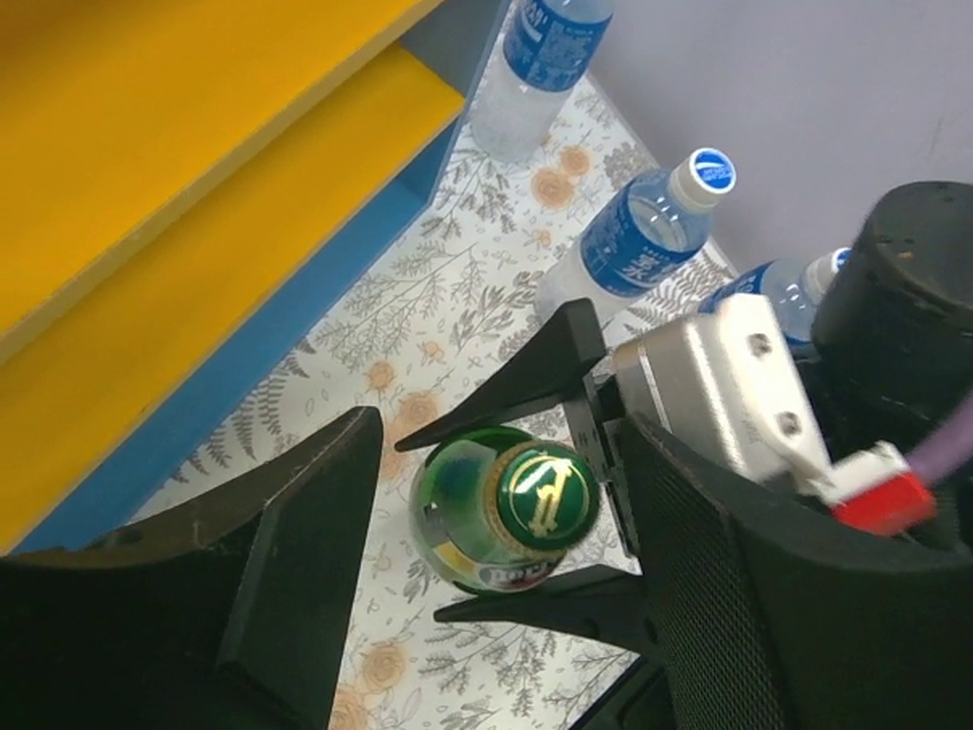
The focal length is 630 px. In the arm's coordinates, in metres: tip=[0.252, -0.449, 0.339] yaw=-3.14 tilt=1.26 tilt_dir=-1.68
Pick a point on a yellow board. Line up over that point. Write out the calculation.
Yellow board: at (81, 387)
Going straight down, the gripper lands at: (425, 475)
Offset right in the picture ~ -0.137 m
Offset up in the picture ~ 0.045 m
Picture right, in the arm's axes = (cos(yaw), sin(yaw)) = (cos(-3.14), sin(-3.14)) = (-1.000, -0.002)
Picture up, in the arm's axes = (-sin(yaw), cos(yaw)) = (0.002, -1.000)
Move = offset right * picture right + offset up * picture up = -0.137 * (-1.000, -0.002) + 0.045 * (0.002, -1.000) = (0.137, -0.045) m
Goal = tip + move = (0.252, -0.449) + (0.137, -0.045) = (0.389, -0.494) m
Length of the move = sqrt(0.137**2 + (-0.045)**2) = 0.144 m
Already lined up (within 0.02 m)? 0.144 >= 0.02, so no
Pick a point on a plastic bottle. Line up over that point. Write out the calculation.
Plastic bottle: at (653, 226)
Going straight down, the gripper lands at: (425, 475)
Offset right in the picture ~ 0.145 m
Offset up in the picture ~ 0.167 m
Picture right, in the arm's axes = (cos(yaw), sin(yaw)) = (cos(-3.14), sin(-3.14)) = (-1.000, -0.002)
Picture up, in the arm's axes = (-sin(yaw), cos(yaw)) = (0.002, -1.000)
Move = offset right * picture right + offset up * picture up = 0.145 * (-1.000, -0.002) + 0.167 * (0.002, -1.000) = (-0.145, -0.167) m
Goal = tip + move = (0.252, -0.449) + (-0.145, -0.167) = (0.107, -0.616) m
Length of the move = sqrt((-0.145)**2 + (-0.167)**2) = 0.221 m
Already lined up (within 0.02 m)? 0.221 >= 0.02, so no
